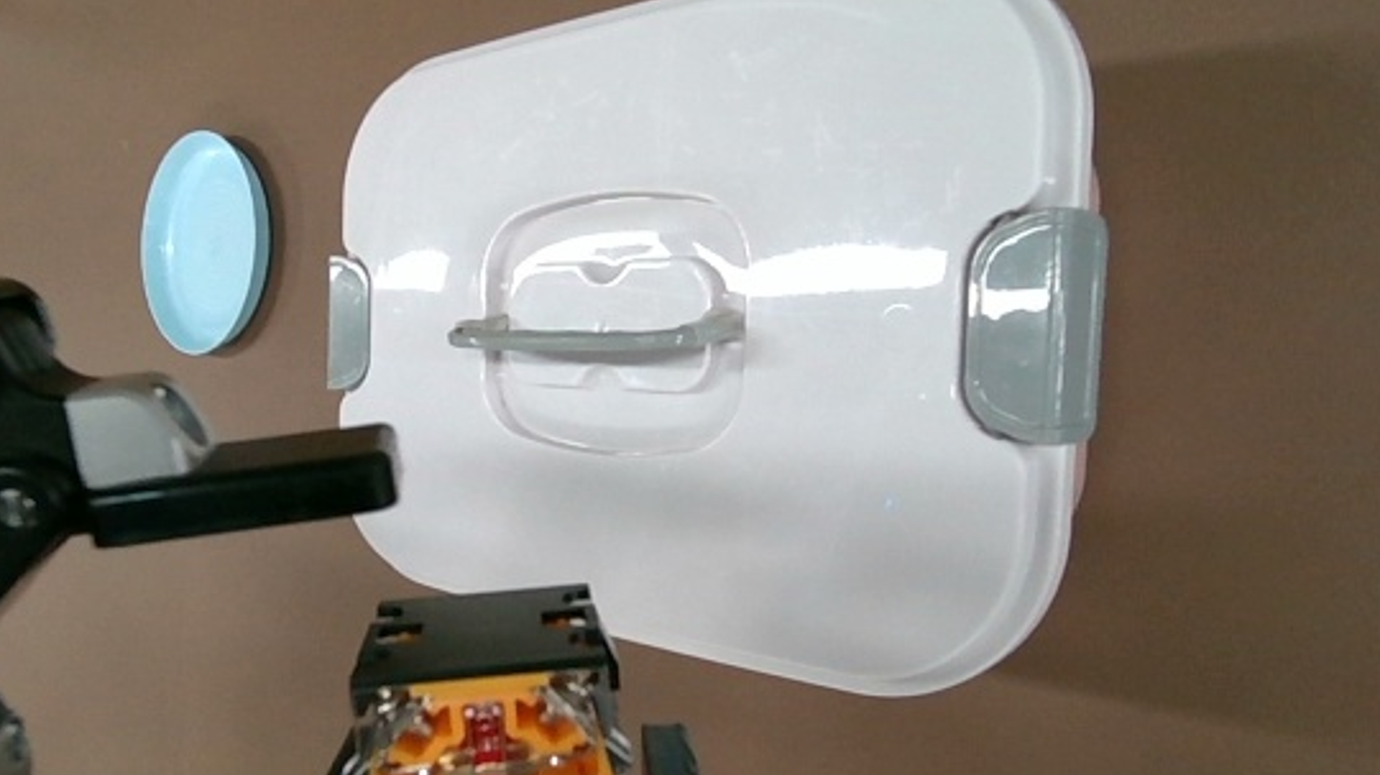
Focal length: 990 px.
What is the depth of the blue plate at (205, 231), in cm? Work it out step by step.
True size ≈ 18.0 cm
Opposite edges: (205, 131), (205, 351)
Size in the image = 351 − 131 = 220 px
Depth = focal length × true size / size in the image = 990 × 18.0 / 220 = 81.0 cm
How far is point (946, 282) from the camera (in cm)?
29.3
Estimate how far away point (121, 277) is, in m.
0.940
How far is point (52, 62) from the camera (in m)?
1.026
